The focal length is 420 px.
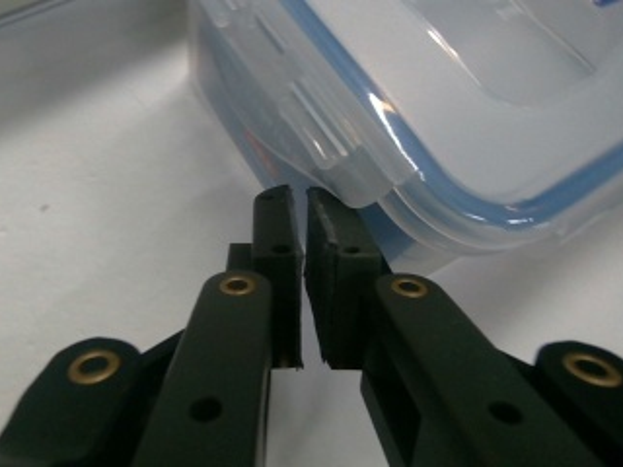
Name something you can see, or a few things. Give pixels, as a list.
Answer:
- box (481, 117)

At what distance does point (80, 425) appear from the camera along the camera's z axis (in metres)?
0.05

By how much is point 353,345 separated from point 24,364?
8.5 cm

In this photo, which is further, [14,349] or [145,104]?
[145,104]

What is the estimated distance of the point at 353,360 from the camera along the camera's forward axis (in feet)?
0.28

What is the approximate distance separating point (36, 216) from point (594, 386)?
136mm

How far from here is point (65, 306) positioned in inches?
4.35

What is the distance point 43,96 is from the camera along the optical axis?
13.6cm

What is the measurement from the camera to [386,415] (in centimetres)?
7.3

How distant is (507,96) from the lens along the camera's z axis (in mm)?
199

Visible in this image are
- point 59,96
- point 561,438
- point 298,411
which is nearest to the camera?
point 561,438

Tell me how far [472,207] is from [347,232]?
0.03 metres

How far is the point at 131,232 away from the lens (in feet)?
0.41

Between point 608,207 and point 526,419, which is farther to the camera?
point 608,207

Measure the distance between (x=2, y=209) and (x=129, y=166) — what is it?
0.128ft

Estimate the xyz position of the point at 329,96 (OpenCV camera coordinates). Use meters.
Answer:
(0.004, -0.031, 0.096)

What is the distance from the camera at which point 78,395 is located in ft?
0.17

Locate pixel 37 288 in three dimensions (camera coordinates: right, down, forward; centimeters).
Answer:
(-7.6, 1.5, 11.0)
